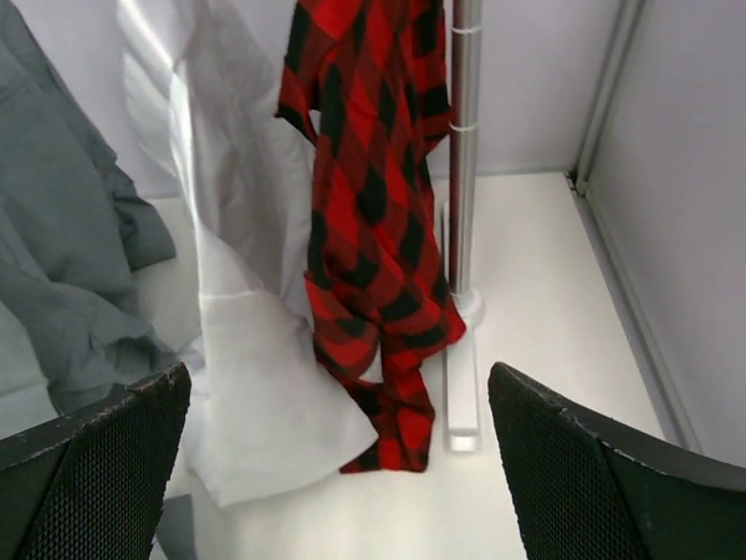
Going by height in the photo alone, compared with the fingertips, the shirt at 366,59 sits higher.
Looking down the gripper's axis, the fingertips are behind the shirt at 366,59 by 24cm.
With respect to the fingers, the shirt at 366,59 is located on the right.
